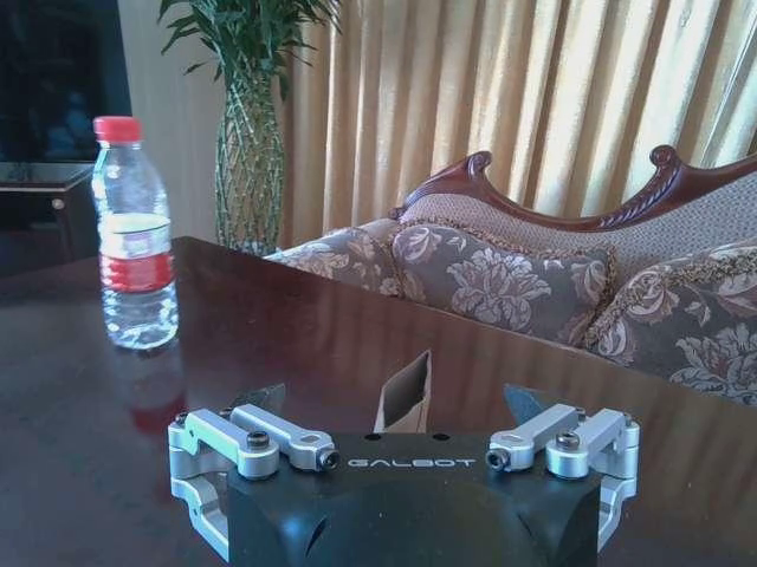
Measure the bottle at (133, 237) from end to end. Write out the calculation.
True span ≈ 20.7 cm
Edge pixels: (123, 117), (143, 349)
Span in the image = √((143 − 123)² + (349 − 117)²) = 233 px
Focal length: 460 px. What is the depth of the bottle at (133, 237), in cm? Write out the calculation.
Depth = focal length × true span ÷ span in the image = 460 × 20.7 ÷ 233 = 40.9 cm
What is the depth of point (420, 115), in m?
2.305
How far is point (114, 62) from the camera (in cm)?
201.8
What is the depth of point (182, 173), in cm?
271.7
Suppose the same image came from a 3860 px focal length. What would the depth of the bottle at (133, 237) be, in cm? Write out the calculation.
Depth = focal length × true span ÷ span in the image = 3860 × 20.7 ÷ 233 = 342.9 cm
